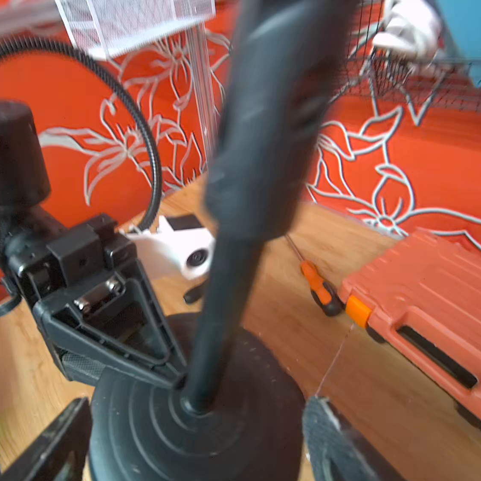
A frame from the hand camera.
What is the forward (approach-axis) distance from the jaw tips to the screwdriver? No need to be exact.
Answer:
32 cm.
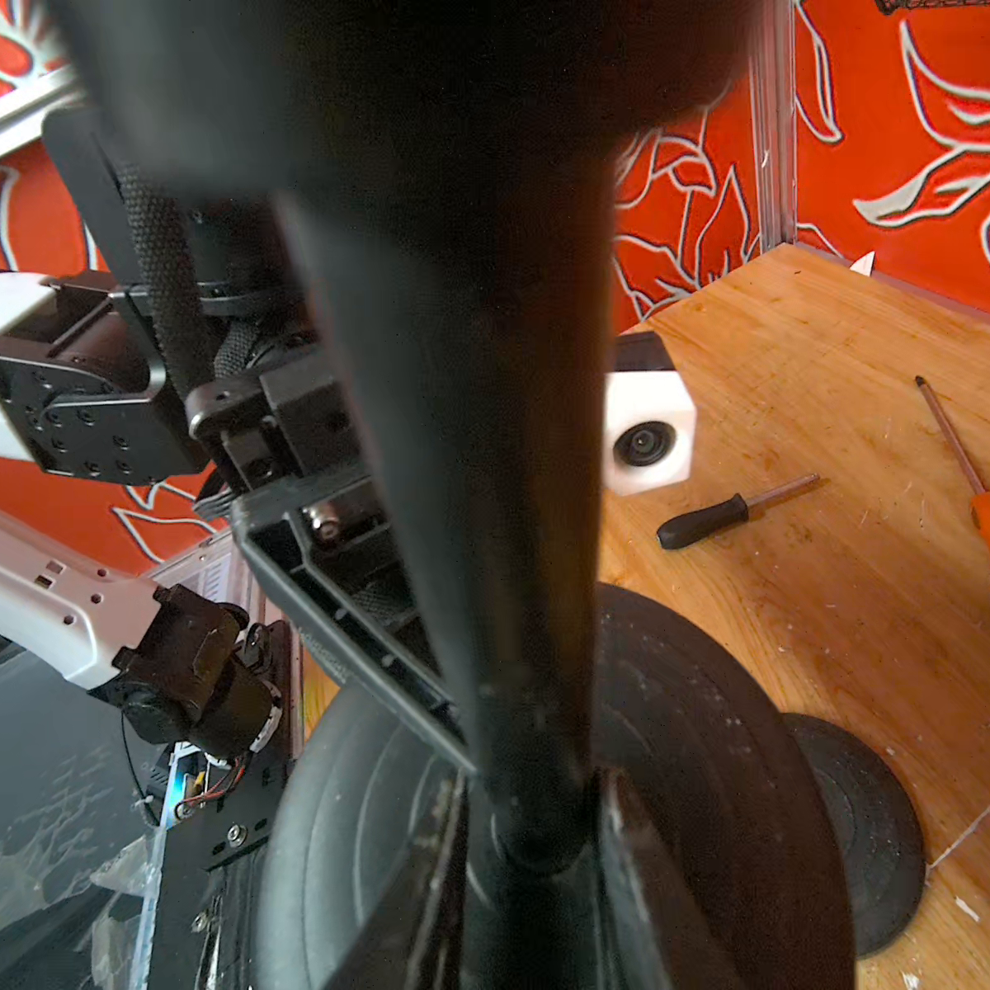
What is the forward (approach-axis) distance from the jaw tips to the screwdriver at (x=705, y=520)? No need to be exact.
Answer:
34 cm.
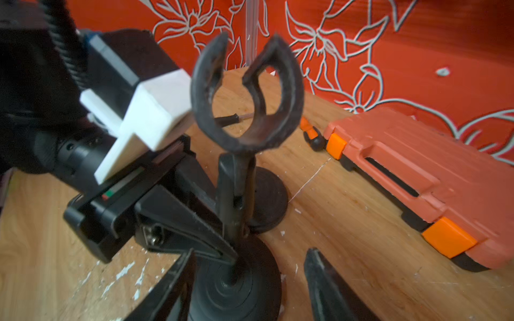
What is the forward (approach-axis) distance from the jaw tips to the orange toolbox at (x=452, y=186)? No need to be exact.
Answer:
14 cm.
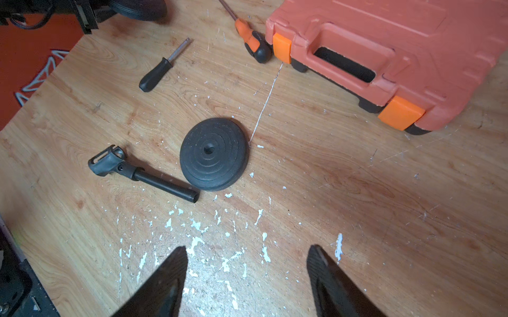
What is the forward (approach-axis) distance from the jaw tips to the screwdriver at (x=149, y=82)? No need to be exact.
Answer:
31 cm.
